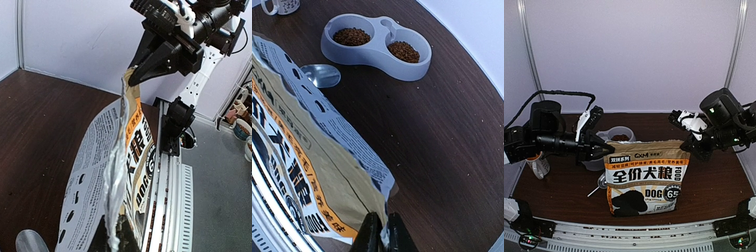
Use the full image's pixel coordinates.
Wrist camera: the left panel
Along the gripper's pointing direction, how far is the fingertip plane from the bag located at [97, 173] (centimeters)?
10.8 centimeters or so.
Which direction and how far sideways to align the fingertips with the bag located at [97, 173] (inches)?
Looks like 0.8 inches to the left.
